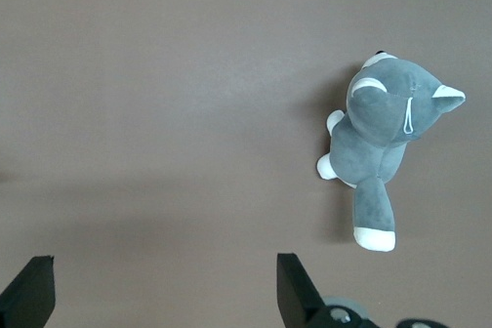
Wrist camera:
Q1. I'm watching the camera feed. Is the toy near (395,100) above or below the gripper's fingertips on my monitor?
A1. Above

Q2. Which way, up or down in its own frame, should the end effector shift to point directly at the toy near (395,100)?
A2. Up

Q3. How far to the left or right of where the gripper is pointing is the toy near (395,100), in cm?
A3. Right: 26.9 centimeters

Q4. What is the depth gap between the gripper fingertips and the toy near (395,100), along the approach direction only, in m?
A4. 0.309 meters

